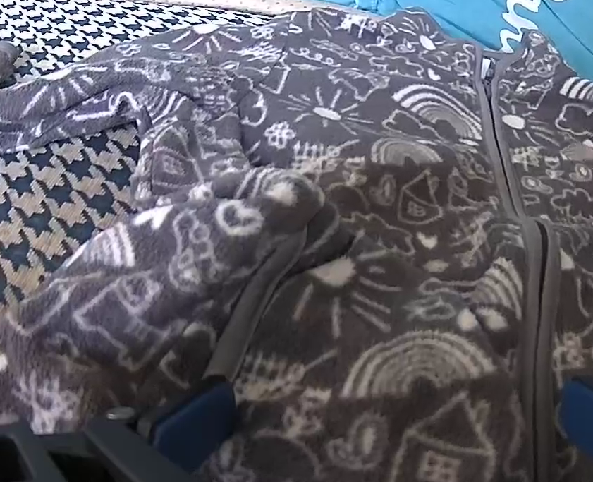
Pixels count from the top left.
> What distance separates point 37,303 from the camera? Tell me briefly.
Looking through the camera, point 37,303 is about 14.4 cm away.
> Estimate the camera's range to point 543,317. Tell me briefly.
From the lens, point 543,317 is about 17.7 cm away.
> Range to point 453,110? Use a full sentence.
Relative to the camera, point 453,110 sits at a depth of 32.2 cm.
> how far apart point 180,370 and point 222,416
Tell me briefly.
The estimated distance from point 222,416 to point 180,370 is 3.1 cm.
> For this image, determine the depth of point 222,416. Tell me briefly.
Point 222,416 sits 12.4 cm from the camera.
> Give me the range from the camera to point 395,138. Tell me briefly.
The camera's distance to point 395,138 comes out to 27.0 cm.
